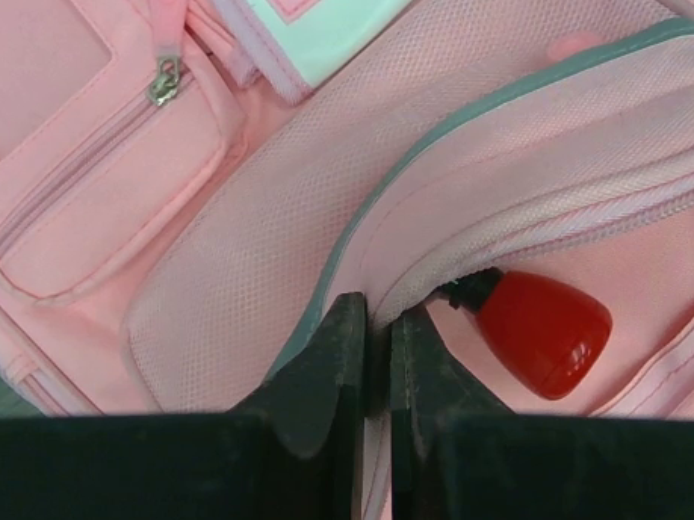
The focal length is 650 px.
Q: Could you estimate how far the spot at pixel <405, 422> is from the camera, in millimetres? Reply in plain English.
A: From the lens, the spot at pixel <405, 422> is about 79 mm away.
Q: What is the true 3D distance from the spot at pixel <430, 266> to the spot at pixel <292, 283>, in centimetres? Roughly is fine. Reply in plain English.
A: The estimated distance from the spot at pixel <292, 283> to the spot at pixel <430, 266> is 10 cm.
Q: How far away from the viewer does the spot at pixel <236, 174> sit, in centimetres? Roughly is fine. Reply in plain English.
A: The spot at pixel <236, 174> lies at roughly 23 cm from the camera.
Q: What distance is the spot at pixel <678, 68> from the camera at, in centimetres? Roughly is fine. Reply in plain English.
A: In this image, the depth of the spot at pixel <678, 68> is roughly 15 cm.
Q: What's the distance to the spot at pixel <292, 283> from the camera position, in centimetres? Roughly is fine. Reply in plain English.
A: The camera is separated from the spot at pixel <292, 283> by 22 cm.
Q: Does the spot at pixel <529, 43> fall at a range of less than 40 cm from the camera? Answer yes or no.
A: yes
